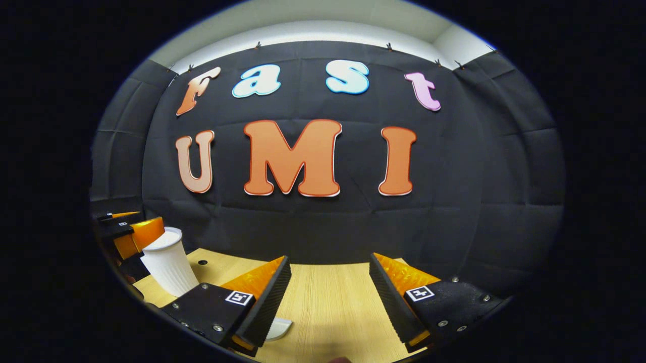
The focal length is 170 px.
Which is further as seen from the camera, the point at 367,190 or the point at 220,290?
the point at 367,190

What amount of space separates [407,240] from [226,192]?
0.670 metres

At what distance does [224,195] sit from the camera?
46.5cm

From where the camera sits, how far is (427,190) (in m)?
0.518

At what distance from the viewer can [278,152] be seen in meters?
0.463

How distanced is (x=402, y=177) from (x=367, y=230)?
235 mm

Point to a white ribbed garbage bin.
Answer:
[169,267]

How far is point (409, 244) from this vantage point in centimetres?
51.9

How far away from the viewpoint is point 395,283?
0.265 feet

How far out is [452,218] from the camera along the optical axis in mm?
523

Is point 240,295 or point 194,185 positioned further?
point 194,185

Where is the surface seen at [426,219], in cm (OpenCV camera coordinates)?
(39.4, 14.9, 51.9)

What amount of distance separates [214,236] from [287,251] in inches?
11.13

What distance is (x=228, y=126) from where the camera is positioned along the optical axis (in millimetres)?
445

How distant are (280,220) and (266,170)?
0.583 feet

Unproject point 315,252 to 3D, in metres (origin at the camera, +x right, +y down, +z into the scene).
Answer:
(-0.027, 0.252, 0.491)

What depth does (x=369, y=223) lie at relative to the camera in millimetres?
498
